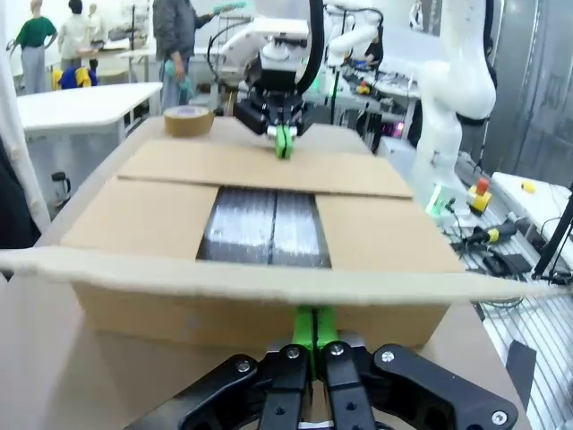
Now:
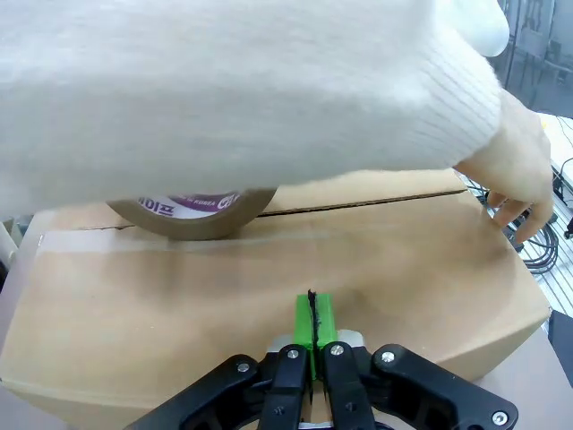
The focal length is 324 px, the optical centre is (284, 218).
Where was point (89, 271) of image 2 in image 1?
[145, 199]
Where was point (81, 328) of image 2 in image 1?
[134, 224]
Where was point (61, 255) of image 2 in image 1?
[124, 190]
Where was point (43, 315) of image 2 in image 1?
[106, 216]
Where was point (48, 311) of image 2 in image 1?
[111, 215]
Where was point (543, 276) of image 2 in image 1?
[509, 312]
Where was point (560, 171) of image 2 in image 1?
[540, 228]
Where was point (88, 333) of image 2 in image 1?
[138, 227]
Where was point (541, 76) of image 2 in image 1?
[550, 153]
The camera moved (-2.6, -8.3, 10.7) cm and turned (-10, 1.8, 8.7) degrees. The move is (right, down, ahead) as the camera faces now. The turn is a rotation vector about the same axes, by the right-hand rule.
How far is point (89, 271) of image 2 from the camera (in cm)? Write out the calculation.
Match in image 1: (145, 199)
Lens distortion: too large to triangulate
Depth ≈ 18.2 cm
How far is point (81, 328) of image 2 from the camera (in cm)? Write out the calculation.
Match in image 1: (134, 224)
Lens distortion: too large to triangulate
Depth ≈ 15.3 cm
